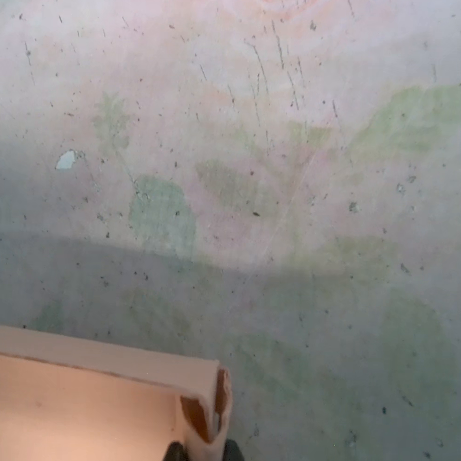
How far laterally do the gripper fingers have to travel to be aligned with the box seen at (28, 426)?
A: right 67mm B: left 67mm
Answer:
B
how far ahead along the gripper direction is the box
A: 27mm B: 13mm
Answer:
A
